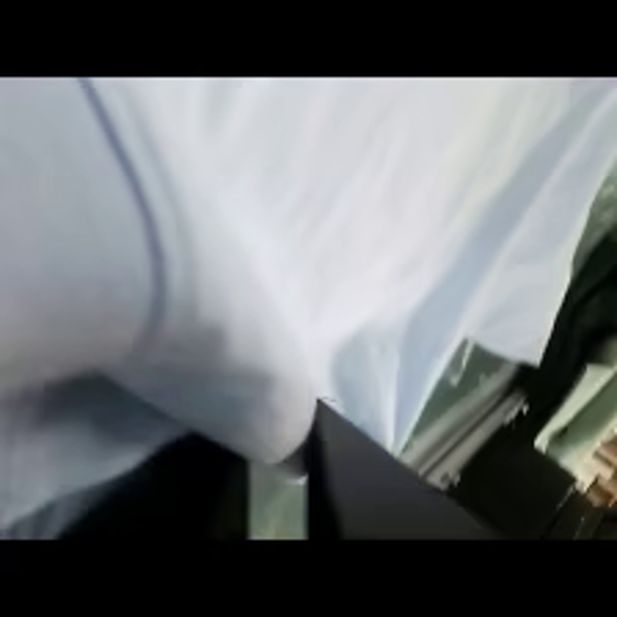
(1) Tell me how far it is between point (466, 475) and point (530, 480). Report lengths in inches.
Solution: Measured point to point, point (466, 475) and point (530, 480) are 1.8 inches apart.
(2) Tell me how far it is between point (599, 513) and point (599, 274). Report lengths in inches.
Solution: Measured point to point, point (599, 513) and point (599, 274) are 7.3 inches apart.
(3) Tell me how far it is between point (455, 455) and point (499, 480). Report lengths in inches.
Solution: Measured point to point, point (455, 455) and point (499, 480) are 1.6 inches apart.
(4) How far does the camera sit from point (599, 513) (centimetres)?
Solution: Point (599, 513) sits 49.9 centimetres from the camera.
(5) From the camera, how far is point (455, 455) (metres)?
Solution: Looking through the camera, point (455, 455) is about 0.492 metres away.
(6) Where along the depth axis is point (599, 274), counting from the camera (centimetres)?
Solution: From where the picture was taken, point (599, 274) is about 52.6 centimetres away.
